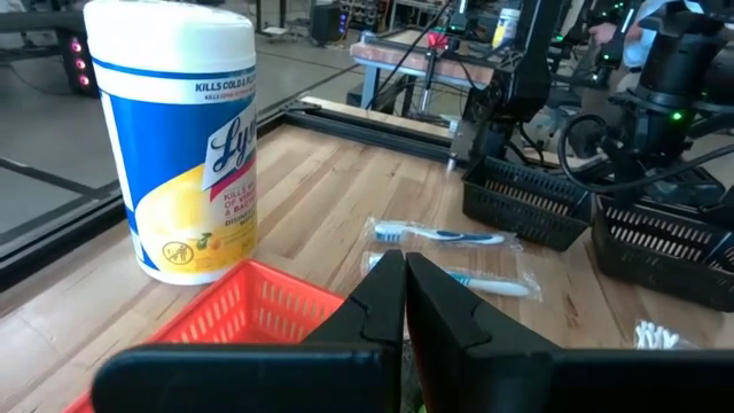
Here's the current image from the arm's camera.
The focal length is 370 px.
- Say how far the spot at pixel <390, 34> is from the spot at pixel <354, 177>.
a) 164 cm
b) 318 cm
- a)
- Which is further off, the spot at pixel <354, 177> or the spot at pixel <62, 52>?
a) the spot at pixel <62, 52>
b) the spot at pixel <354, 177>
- a)
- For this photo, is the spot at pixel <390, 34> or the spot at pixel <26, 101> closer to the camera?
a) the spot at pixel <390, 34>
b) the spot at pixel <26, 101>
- a)
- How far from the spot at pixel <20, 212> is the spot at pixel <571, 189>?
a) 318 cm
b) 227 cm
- b)
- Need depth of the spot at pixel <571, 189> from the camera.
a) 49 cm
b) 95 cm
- a)
